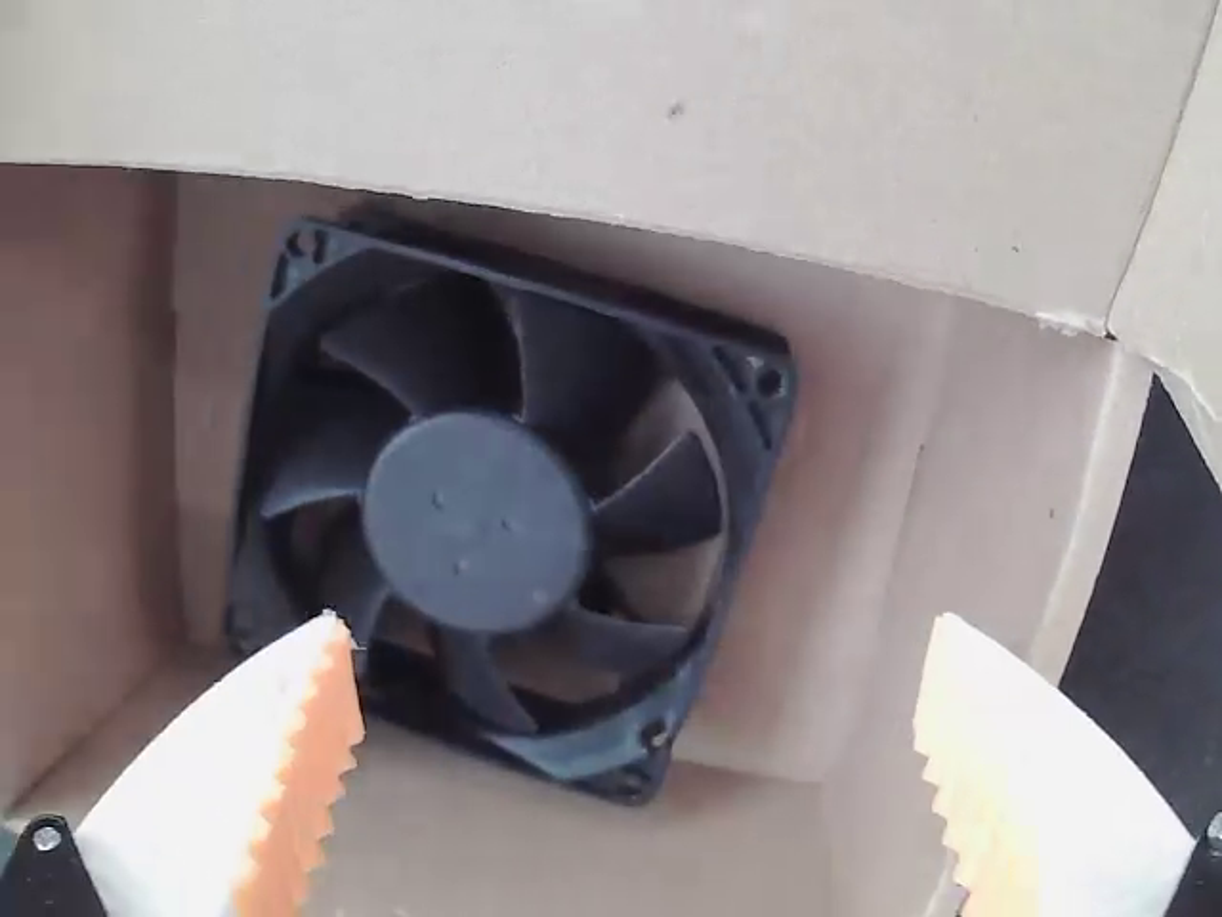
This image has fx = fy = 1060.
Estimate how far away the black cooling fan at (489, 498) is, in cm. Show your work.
Real span ≈ 9.7 cm
Opposite edges: (253, 419), (733, 580)
Span in pixels = sqrt((733 - 253)^2 + (580 - 419)^2) = 506 px
Depth = focal length * real span / span in pixels = 1060 * 9.7 / 506 = 20.3 cm
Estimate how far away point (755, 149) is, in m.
0.10
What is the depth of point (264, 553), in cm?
20.1
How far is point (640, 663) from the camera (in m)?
0.21
